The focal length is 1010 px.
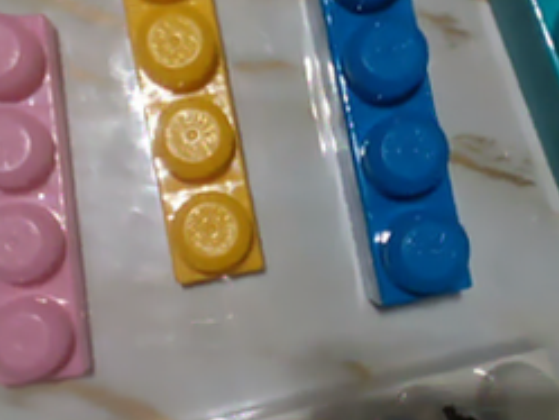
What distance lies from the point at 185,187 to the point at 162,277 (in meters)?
0.041

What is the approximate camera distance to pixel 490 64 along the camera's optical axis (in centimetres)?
38.1

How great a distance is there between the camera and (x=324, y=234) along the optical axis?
0.374 meters

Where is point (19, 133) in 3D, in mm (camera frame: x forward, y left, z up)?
(332, 85, 25)

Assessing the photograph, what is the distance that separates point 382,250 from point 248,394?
0.255ft

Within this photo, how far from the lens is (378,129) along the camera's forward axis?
325 millimetres

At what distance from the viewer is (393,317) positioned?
37.4cm

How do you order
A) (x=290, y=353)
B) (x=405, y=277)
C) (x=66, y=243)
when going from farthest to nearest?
(x=290, y=353) > (x=66, y=243) > (x=405, y=277)

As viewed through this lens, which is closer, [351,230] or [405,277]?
[405,277]

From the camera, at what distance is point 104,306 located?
0.368m

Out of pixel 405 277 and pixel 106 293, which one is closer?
pixel 405 277

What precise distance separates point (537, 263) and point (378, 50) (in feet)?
0.365

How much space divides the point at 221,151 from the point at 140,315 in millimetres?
73

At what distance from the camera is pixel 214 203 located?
1.102 ft

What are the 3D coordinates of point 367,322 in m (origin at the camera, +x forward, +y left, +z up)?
(0.373, -0.032, -0.041)

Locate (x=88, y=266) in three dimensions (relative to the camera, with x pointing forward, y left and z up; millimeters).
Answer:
(369, 69, -20)

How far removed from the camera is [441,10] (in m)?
0.381

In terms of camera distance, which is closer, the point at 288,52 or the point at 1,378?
the point at 1,378

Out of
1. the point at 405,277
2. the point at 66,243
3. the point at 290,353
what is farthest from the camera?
the point at 290,353

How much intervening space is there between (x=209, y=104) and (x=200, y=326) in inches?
3.31

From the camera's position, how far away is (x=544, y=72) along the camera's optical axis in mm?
355

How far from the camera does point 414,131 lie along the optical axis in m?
0.321

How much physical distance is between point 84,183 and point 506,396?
0.166 m
